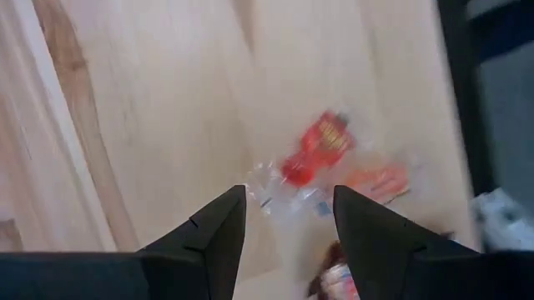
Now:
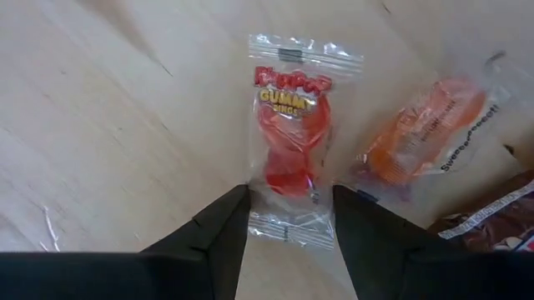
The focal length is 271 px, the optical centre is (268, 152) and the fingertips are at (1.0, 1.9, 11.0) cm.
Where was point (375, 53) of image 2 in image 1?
[371, 129]
